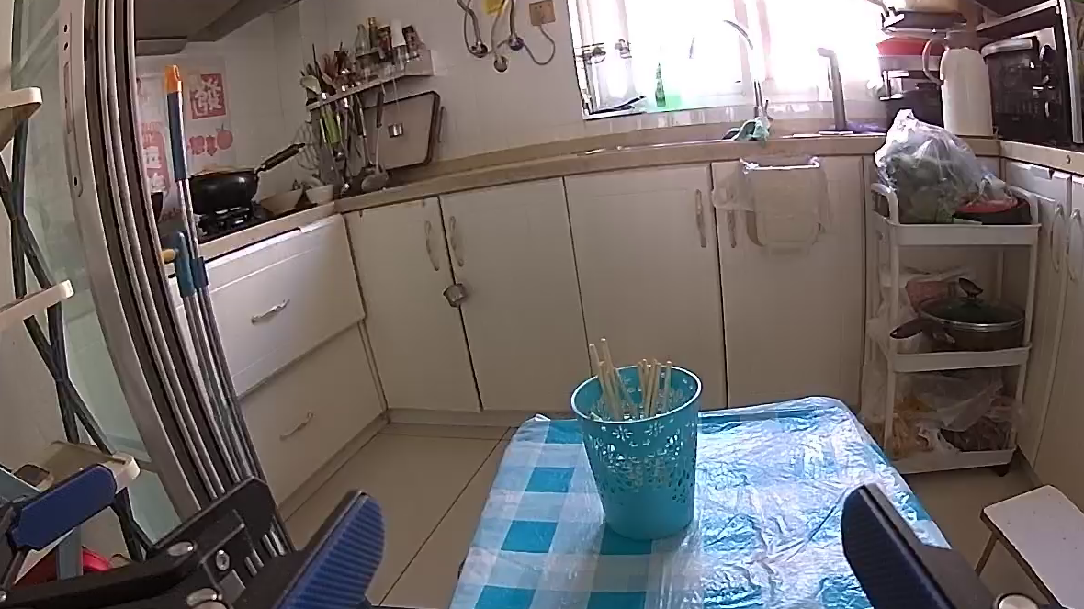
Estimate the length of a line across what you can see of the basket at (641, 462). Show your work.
Actual size ≈ 10.6 cm
Opposite edges: (589, 462), (695, 449)
Apparent size = √((695 - 589)² + (462 - 449)²) = 107 px
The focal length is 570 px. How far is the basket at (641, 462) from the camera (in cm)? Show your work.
Distance = focal length × actual size / apparent size = 570 × 10.6 / 107 = 56.5 cm
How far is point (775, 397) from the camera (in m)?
1.463
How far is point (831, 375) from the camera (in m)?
1.401
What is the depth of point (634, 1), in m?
1.693
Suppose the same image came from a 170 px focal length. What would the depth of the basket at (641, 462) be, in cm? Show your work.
Distance = focal length × actual size / apparent size = 170 × 10.6 / 107 = 16.8 cm
